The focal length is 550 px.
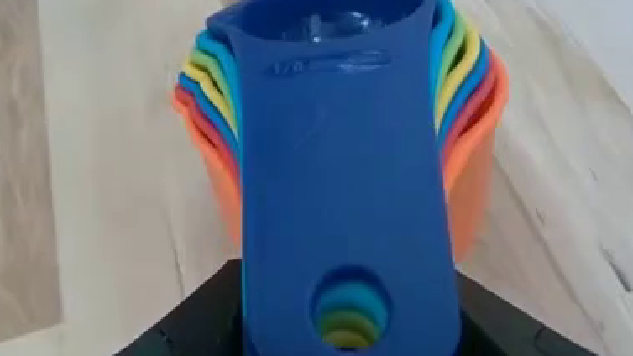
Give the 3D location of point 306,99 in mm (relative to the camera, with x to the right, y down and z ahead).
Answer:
(-2, -13, 92)

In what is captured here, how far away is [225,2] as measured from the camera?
0.255 m

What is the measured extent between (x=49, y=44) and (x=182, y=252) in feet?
0.430

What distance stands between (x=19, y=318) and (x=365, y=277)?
0.518ft

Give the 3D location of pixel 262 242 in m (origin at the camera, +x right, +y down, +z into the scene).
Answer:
(-0.008, 0.009, 0.079)

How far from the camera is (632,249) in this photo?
7.26 inches

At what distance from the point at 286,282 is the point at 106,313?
0.131 meters

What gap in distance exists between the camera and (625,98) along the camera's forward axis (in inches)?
8.43

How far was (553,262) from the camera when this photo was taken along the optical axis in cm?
18.4

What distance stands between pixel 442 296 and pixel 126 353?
0.138 feet

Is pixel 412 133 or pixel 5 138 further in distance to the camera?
pixel 5 138

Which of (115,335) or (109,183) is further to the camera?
(109,183)

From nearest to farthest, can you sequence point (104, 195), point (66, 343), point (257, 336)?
point (257, 336) → point (66, 343) → point (104, 195)

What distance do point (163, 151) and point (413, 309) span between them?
0.530 feet

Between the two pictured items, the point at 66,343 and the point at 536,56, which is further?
the point at 536,56

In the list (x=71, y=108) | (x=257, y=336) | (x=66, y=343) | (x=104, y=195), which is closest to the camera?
(x=257, y=336)

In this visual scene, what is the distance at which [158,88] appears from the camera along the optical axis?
0.232 m

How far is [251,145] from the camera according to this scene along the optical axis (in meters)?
0.087

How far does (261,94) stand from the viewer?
0.303 ft

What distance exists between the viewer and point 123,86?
9.17 inches

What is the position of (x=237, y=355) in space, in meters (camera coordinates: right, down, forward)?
(-0.012, 0.027, 0.081)

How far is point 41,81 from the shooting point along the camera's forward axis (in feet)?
0.779
